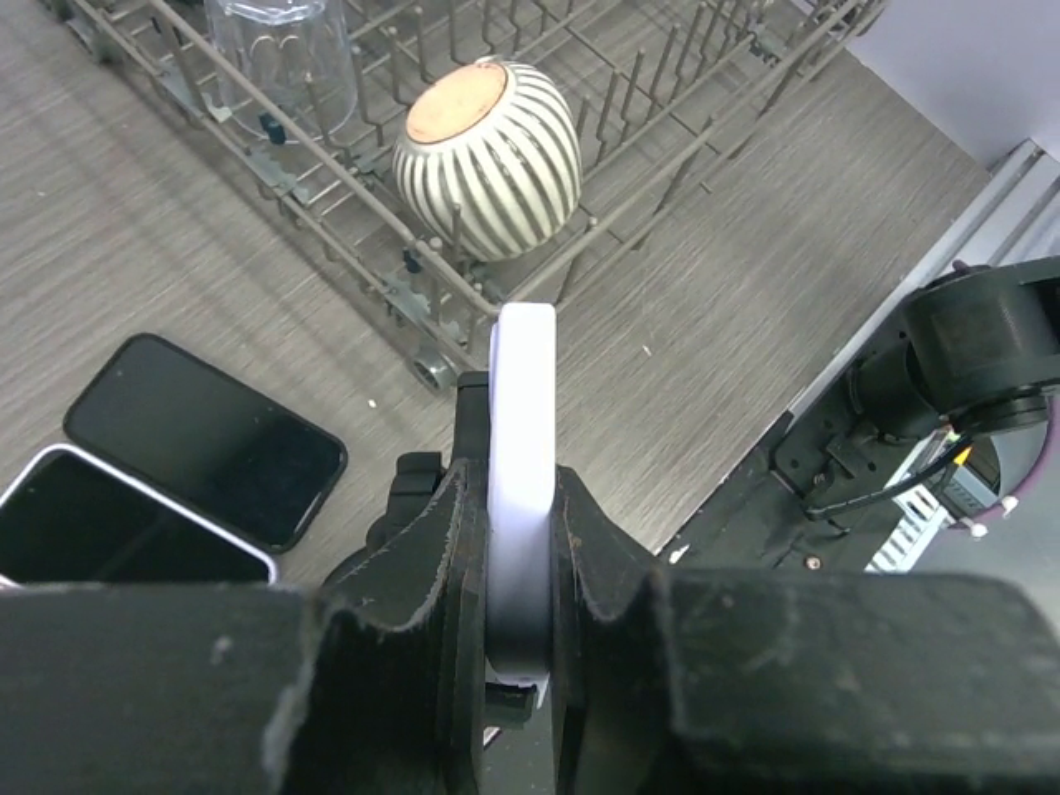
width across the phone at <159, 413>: 7.4 centimeters
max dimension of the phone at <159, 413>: 14.9 centimeters
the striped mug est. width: 9.5 centimeters
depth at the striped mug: 31.0 centimeters
